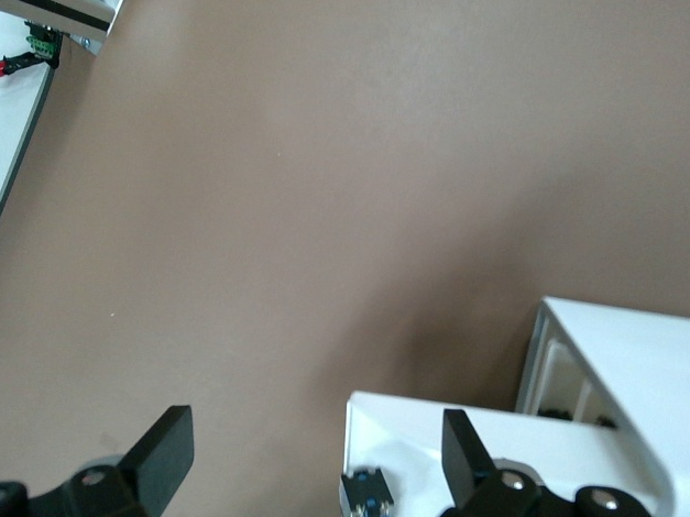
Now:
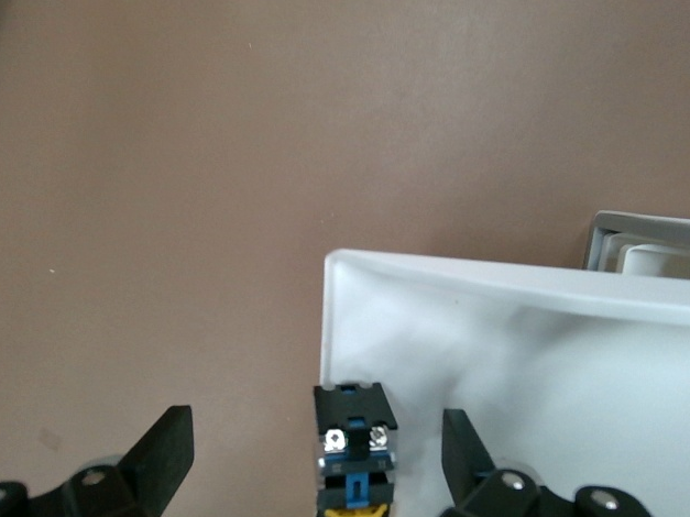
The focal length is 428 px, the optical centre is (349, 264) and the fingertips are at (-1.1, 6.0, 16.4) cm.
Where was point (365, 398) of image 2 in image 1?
[373, 482]
